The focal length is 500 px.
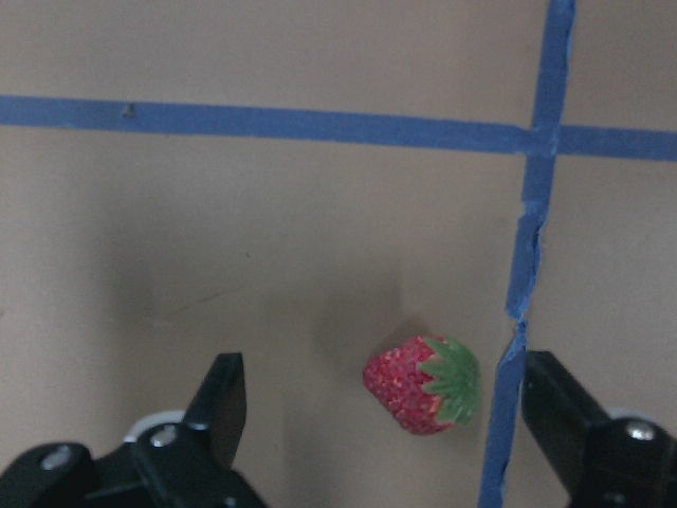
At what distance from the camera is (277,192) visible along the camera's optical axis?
16.7cm

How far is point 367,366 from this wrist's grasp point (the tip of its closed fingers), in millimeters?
15

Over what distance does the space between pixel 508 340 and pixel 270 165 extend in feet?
0.340

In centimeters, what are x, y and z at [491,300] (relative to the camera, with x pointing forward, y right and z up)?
(17.4, 5.1, -1.7)

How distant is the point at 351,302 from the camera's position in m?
0.174

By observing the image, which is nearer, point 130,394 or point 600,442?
point 600,442

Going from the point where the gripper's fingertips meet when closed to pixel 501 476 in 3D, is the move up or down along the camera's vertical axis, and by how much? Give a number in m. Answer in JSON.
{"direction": "down", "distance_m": 0.046}

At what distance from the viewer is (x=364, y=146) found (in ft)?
0.538

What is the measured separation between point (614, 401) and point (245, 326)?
0.450 feet

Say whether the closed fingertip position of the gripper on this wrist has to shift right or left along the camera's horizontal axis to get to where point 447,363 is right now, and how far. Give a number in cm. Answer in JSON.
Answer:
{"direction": "right", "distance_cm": 2.0}

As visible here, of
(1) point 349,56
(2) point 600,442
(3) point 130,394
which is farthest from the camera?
(3) point 130,394

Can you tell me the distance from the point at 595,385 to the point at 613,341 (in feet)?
0.058

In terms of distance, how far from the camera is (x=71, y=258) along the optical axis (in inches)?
6.76

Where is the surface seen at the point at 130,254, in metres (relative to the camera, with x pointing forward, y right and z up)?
(0.171, -0.075, -0.001)

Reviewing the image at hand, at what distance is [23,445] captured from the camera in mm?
185

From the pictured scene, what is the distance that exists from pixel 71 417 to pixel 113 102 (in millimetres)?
116

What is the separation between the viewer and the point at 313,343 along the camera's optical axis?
0.177m

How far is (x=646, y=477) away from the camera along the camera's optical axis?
87mm

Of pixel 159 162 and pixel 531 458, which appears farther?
pixel 531 458

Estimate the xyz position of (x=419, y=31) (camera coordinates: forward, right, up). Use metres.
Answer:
(0.157, 0.023, 0.070)

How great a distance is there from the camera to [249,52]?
159 mm

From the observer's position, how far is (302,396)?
0.594 feet

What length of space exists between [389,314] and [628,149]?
0.319 feet

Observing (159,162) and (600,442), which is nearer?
(600,442)

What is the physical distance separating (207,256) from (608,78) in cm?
14.5

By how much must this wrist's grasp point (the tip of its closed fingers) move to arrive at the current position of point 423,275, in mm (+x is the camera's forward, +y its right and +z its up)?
(13, 15, 31)

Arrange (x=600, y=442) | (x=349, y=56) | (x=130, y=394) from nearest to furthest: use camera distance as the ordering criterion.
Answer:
1. (x=600, y=442)
2. (x=349, y=56)
3. (x=130, y=394)
